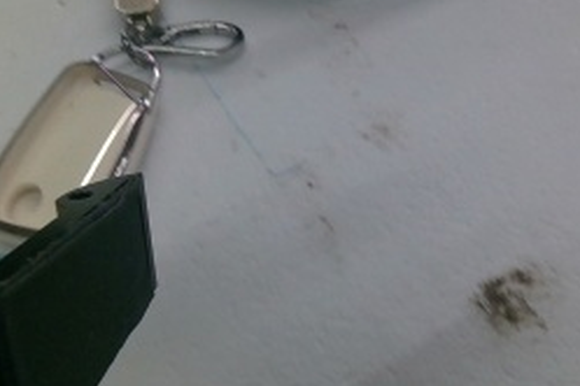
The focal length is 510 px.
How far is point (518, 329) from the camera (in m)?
0.156
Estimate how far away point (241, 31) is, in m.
0.207
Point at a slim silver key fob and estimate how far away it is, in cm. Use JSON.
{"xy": [75, 145], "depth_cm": 17.0}
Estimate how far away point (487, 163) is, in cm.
18.5
